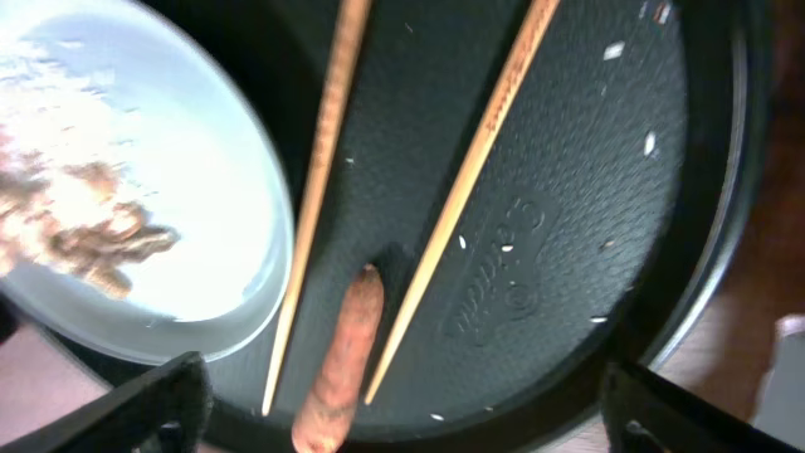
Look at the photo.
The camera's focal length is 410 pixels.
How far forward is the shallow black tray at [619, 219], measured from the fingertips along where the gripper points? 84 millimeters
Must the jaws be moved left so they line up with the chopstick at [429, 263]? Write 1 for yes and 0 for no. 0
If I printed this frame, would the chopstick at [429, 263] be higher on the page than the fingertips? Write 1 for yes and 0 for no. 1
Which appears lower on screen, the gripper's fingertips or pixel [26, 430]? pixel [26, 430]
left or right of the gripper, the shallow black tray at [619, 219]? right
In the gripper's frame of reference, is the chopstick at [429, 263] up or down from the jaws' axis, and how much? down 26 millimeters
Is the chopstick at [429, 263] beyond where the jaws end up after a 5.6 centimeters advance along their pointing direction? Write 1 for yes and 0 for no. 1
